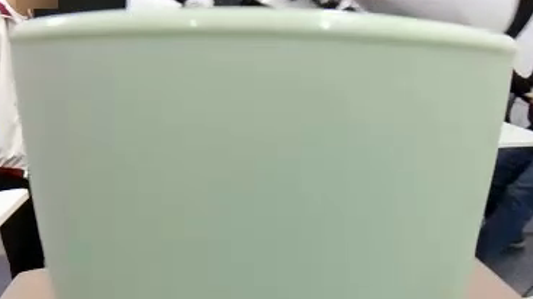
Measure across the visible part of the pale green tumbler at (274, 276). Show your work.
Physical size ≈ 6.4 cm
Endpoints: (51, 278), (468, 275)
Size in the image = √((468 - 51)² + (278 - 275)²) = 417 px
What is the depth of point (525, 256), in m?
2.64
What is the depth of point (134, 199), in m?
0.07
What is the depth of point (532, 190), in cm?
220.1
